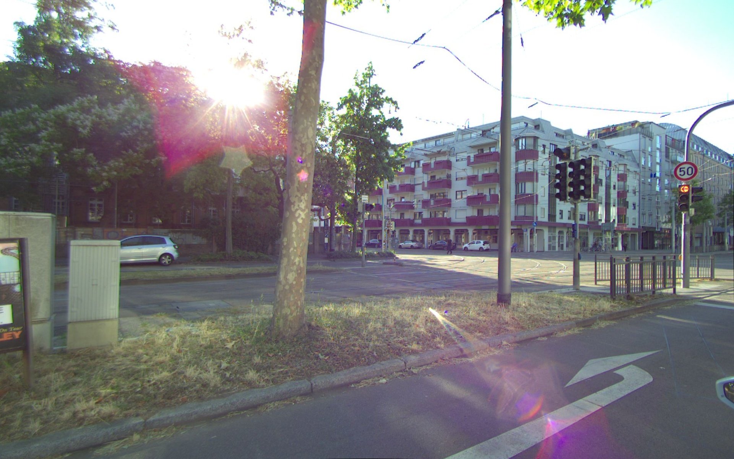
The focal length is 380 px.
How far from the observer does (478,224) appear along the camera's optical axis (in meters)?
53.8

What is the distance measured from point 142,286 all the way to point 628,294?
41.6ft

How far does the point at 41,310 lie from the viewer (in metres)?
7.60

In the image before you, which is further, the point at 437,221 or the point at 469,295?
the point at 437,221

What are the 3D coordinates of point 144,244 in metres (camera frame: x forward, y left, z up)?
(19.14, 11.46, -0.62)

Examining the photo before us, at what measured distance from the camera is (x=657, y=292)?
9.21 meters

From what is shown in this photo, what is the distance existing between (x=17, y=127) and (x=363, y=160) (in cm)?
1908

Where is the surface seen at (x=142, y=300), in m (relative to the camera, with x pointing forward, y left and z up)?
(8.49, 5.12, -1.48)

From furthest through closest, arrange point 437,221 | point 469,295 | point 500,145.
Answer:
point 437,221 → point 469,295 → point 500,145

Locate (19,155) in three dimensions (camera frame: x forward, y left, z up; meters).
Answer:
(19.32, 17.97, 3.76)

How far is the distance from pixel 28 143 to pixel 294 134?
21653 mm

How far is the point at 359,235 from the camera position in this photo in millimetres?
79331

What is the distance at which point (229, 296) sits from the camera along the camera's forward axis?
9.21 meters

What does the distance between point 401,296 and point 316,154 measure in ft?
61.8

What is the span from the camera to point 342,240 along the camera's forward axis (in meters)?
39.5

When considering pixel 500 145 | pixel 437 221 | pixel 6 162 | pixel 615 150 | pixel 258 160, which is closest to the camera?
pixel 500 145

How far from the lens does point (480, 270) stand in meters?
17.1

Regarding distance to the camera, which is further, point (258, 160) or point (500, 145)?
point (258, 160)

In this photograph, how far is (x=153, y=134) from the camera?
21.6 m

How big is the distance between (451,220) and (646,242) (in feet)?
155

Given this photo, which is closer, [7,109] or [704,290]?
[704,290]

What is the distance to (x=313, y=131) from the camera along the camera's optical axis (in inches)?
184

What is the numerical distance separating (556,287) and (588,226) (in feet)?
188
